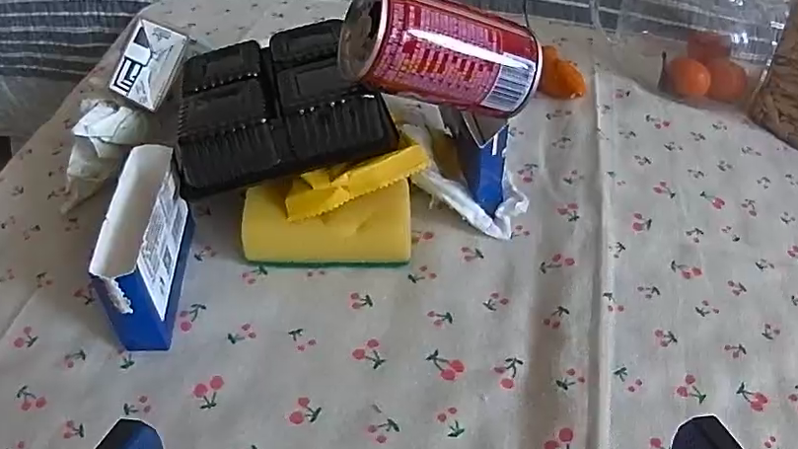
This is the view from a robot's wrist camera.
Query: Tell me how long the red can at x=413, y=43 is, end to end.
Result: Roughly 3.8 inches at its longest.
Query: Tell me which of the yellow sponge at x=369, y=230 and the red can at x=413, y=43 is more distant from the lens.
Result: The yellow sponge is farther.
